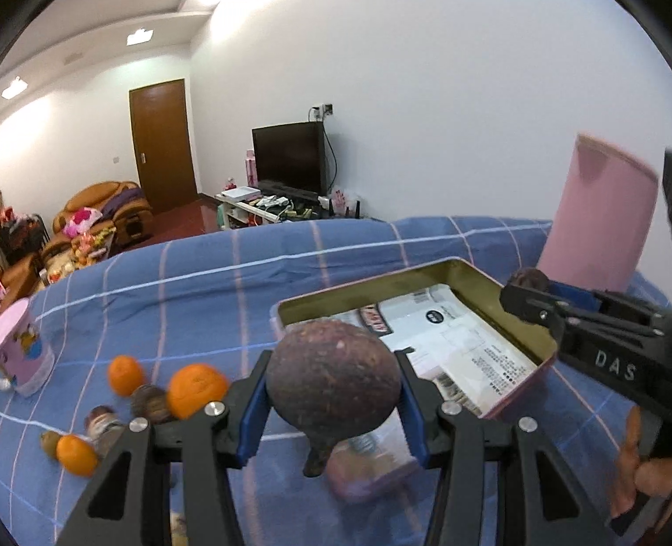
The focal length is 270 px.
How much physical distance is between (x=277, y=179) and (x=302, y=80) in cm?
74.2

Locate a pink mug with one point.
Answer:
(20, 345)

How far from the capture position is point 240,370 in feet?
0.67

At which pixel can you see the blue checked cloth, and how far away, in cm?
[200, 305], 25.1 cm

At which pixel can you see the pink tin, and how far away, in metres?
(467, 347), 0.217 metres

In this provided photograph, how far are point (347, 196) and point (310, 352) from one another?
156.7 centimetres

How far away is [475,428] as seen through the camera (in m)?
0.06

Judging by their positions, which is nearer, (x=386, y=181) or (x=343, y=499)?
(x=343, y=499)

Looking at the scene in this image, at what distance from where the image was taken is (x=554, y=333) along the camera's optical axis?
0.332 ft

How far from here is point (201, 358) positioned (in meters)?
0.21

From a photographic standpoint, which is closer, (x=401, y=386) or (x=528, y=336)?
(x=401, y=386)

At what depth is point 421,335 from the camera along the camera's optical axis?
0.772 ft

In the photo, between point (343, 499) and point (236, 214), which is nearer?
point (343, 499)

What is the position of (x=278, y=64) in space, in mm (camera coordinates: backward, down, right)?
(-1550, -1589, -425)

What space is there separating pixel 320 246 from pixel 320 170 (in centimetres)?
130.1

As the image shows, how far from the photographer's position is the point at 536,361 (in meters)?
0.19

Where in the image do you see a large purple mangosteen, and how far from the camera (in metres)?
(333,380), 0.078 metres

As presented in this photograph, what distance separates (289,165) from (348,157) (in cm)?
41.2

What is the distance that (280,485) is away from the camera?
0.12 metres

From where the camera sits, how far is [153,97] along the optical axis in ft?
8.63

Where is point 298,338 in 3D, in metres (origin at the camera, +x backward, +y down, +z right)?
(-0.088, 0.022, -0.013)
